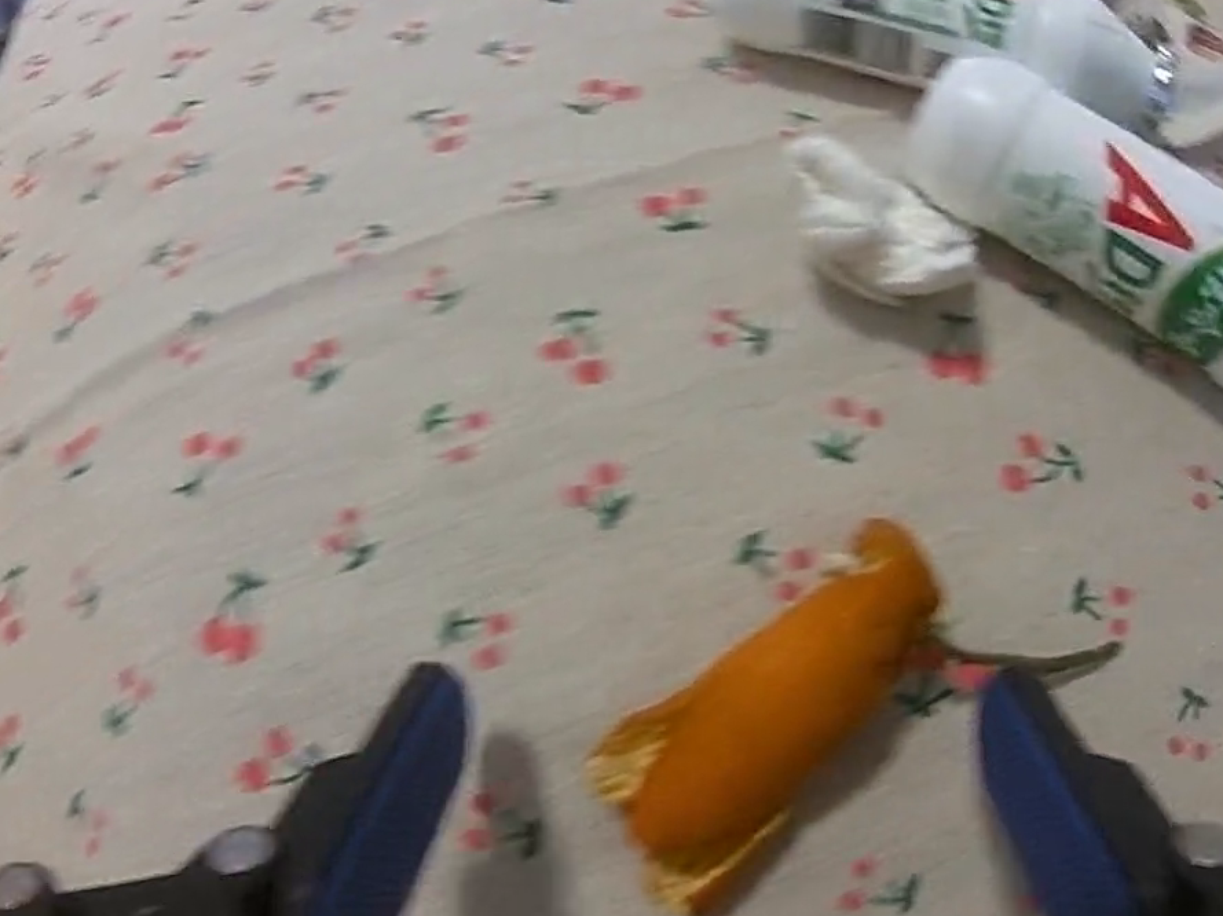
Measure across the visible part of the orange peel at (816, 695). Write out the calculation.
Actual span ≈ 6.0 cm
Edges: (632, 845), (943, 594)
Apparent span = √((943 - 632)² + (845 - 594)²) = 400 px
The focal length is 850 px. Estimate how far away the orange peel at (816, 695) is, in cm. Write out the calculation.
Depth = focal length × actual span / apparent span = 850 × 6.0 / 400 = 12.8 cm
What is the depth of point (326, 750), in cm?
13.0
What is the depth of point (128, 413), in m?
0.157
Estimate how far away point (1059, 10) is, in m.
0.162
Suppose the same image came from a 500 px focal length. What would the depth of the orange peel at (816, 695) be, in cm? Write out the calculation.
Depth = focal length × actual span / apparent span = 500 × 6.0 / 400 = 7.5 cm
